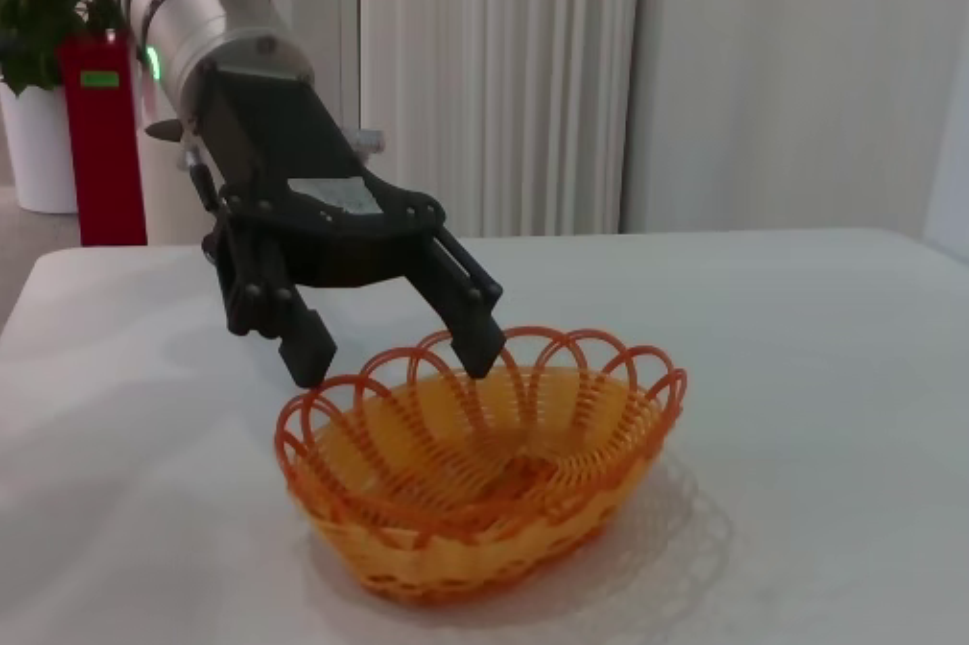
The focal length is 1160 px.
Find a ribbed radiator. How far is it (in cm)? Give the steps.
Location: (494, 37)
Edge pixels: (361, 86), (628, 86)
Span in the image = 628 - 361 = 267 px
Physical span ≈ 40.2 cm
Distance from the camera = focal length × physical span / span in the image = 1160 × 40.2 / 267 = 174.7 cm
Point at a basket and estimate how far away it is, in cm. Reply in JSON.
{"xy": [448, 482], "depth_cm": 45.1}
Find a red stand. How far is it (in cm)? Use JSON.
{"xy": [96, 62], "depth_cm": 335.2}
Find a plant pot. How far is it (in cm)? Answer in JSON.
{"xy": [33, 118], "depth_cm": 359.3}
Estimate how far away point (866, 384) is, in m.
0.57
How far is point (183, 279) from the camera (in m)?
0.70
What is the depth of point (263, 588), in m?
0.38
